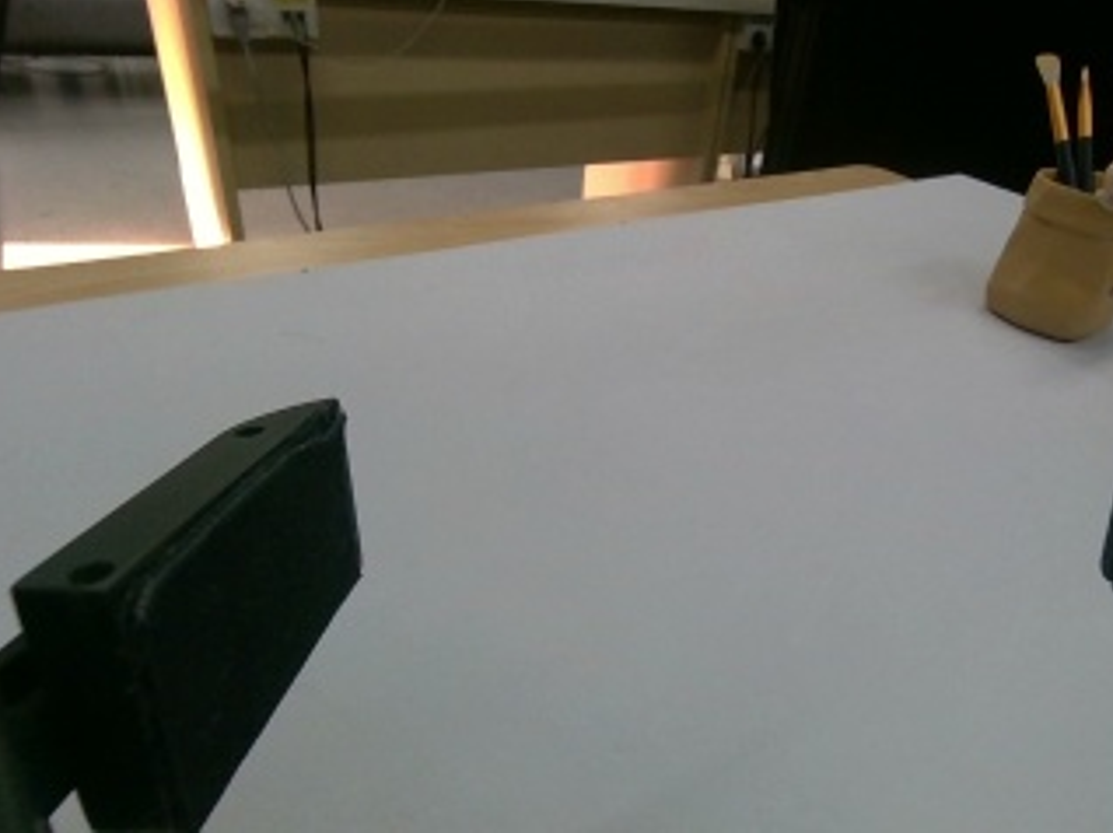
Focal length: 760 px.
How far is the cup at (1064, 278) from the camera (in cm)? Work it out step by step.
Actual size ≈ 7.4 cm
Edge pixels: (1040, 335), (1098, 200)
Size in the image = sqrt((1098 - 1040)^2 + (335 - 200)^2) = 147 px
Depth = focal length * actual size / size in the image = 760 * 7.4 / 147 = 38.3 cm
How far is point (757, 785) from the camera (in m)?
0.17
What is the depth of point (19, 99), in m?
2.77
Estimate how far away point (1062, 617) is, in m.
0.23
